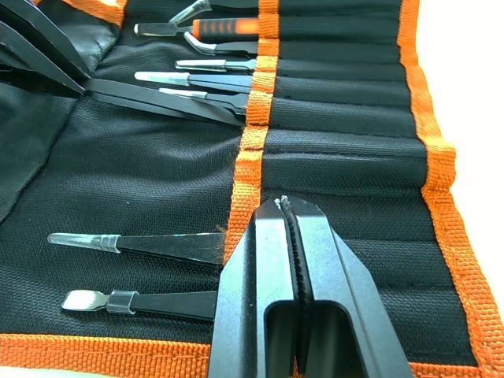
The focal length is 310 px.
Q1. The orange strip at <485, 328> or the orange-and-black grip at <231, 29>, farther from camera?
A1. The orange-and-black grip

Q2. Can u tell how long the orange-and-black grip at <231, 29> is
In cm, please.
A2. 3.4 cm

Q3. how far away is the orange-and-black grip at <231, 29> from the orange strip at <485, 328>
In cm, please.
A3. 16.0 cm

